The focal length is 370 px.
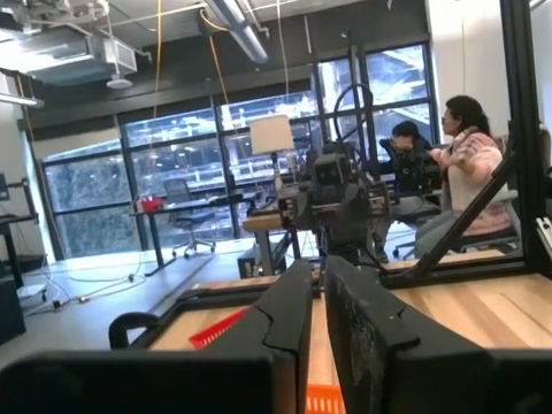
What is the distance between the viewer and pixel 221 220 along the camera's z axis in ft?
16.582

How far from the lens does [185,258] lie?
17.180 ft

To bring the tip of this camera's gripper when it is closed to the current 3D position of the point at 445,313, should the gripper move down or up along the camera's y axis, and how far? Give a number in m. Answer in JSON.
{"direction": "down", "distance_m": 0.155}

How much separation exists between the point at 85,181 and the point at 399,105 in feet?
14.213

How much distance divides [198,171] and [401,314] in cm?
511.4

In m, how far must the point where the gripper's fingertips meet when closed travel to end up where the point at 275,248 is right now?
2.417

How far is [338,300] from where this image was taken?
87 millimetres

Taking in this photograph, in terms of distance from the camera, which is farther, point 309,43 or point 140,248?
point 140,248

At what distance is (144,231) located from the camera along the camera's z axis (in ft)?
17.039

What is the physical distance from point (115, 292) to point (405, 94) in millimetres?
4143

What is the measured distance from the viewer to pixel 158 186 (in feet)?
16.806

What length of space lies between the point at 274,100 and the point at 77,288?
3336mm

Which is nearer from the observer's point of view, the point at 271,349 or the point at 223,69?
the point at 271,349

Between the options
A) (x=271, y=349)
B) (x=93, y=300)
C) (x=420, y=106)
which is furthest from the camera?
(x=420, y=106)

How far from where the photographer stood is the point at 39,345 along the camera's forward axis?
3.058 m

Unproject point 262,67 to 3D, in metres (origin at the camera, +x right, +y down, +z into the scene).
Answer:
(-0.170, -1.813, 4.851)

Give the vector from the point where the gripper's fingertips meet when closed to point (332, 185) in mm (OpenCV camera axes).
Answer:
(81, -55, 506)

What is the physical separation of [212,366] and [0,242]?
520.3 centimetres

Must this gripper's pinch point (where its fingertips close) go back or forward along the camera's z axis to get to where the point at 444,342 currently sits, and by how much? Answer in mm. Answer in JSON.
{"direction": "back", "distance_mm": 50}

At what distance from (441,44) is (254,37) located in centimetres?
217.0

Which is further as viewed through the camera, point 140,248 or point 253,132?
point 140,248

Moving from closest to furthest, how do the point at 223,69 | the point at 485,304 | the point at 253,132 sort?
the point at 485,304, the point at 253,132, the point at 223,69

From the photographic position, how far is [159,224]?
204.16 inches

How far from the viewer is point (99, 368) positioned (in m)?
0.035

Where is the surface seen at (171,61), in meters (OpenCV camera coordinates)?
(-1.378, -1.929, 4.978)

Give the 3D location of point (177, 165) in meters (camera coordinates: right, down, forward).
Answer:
(-1.322, -0.565, 5.062)

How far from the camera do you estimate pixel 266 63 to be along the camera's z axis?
484.5 cm
